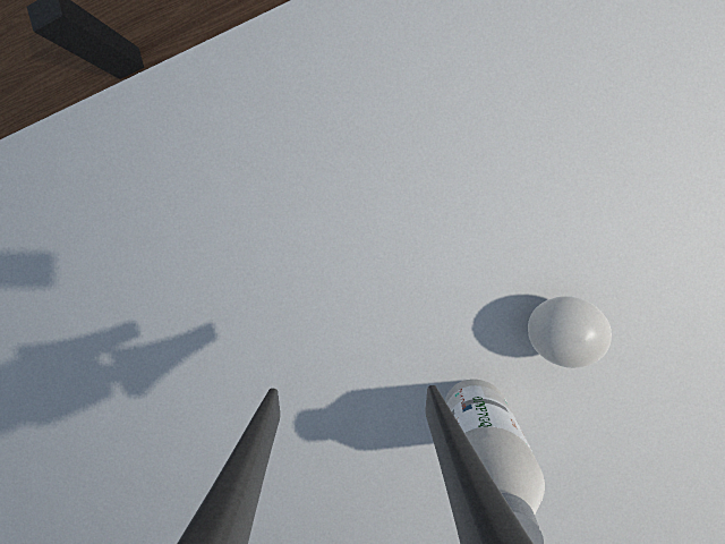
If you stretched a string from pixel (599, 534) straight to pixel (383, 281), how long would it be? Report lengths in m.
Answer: 0.301 m.
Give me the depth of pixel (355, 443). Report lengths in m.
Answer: 0.333 m.
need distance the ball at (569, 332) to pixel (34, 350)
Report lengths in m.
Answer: 0.611 m.
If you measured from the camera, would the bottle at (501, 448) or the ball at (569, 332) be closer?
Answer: The bottle.
